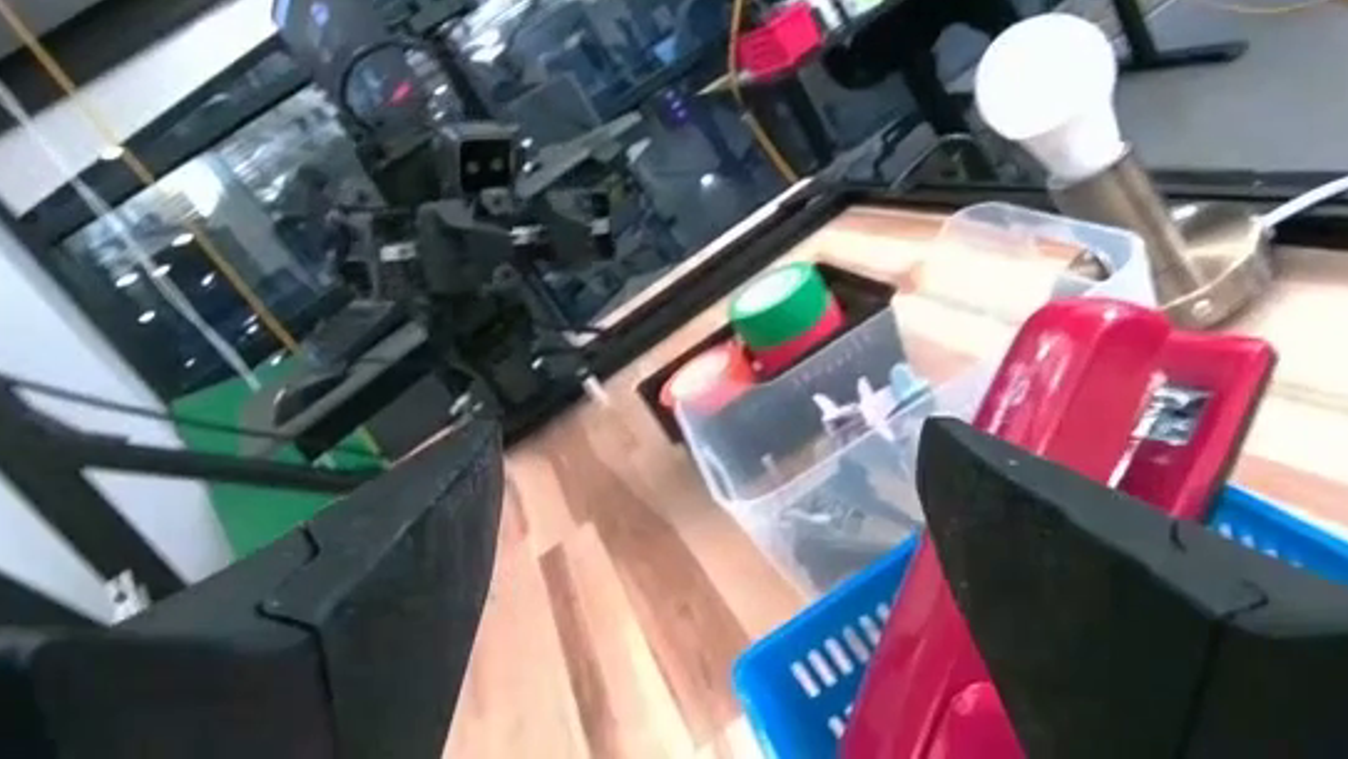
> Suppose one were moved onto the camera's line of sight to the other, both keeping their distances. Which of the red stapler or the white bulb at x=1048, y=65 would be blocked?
The white bulb.
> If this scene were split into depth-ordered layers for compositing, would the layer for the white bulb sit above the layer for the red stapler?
No.
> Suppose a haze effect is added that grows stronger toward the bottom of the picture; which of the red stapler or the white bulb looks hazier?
The red stapler.
